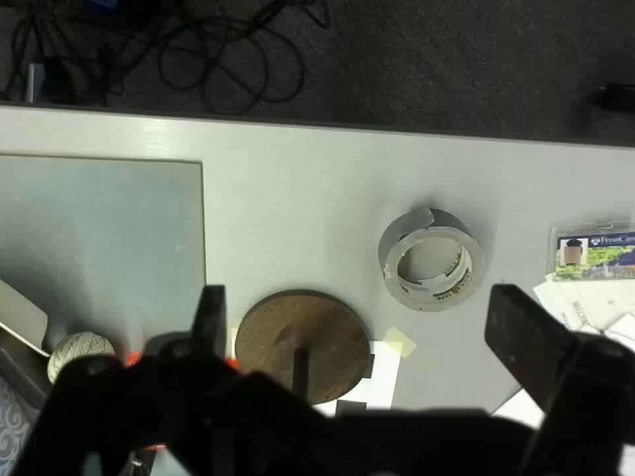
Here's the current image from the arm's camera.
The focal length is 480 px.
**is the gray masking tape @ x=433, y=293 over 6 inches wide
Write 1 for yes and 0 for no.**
0

